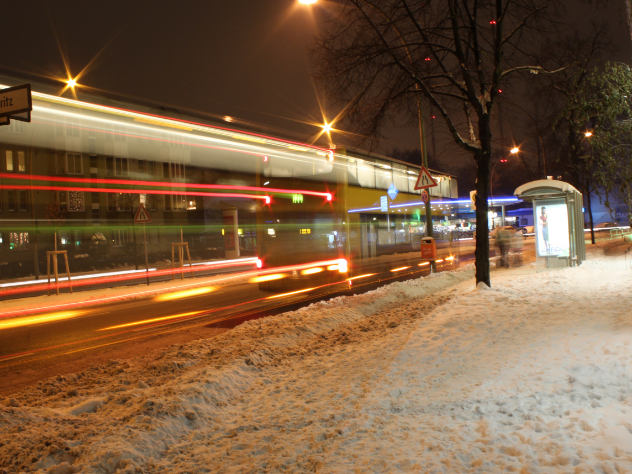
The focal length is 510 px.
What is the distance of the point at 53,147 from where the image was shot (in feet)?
40.9

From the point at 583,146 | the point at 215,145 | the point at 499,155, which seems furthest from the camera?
the point at 499,155

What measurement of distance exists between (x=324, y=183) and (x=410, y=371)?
13.7 m

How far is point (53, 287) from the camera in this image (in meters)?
19.4

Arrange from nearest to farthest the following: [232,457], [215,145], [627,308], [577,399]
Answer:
[232,457] → [577,399] → [627,308] → [215,145]

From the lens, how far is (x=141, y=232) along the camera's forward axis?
2425cm

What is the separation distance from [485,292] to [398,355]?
4.90 metres

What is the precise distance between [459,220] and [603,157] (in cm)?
6389

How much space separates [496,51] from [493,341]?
8.50 meters

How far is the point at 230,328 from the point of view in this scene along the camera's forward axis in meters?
10.8

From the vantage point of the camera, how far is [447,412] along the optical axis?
4.86 metres

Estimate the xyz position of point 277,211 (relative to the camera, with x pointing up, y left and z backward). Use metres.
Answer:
(0.89, 1.34, -17.61)

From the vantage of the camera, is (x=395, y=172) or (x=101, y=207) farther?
(x=395, y=172)

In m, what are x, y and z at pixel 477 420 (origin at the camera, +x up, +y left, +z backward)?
(-1.61, -1.40, -4.62)

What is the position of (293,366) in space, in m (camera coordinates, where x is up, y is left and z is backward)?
(-1.74, 0.31, -6.93)

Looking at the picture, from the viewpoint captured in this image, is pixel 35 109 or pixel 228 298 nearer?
pixel 35 109

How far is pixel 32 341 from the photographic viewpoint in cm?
1012

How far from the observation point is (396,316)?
10347mm

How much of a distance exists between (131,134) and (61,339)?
237 inches

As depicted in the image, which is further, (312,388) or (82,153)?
(82,153)

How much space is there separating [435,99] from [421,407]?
31.8ft

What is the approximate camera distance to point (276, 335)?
27.9 ft

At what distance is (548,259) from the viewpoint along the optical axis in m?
17.0
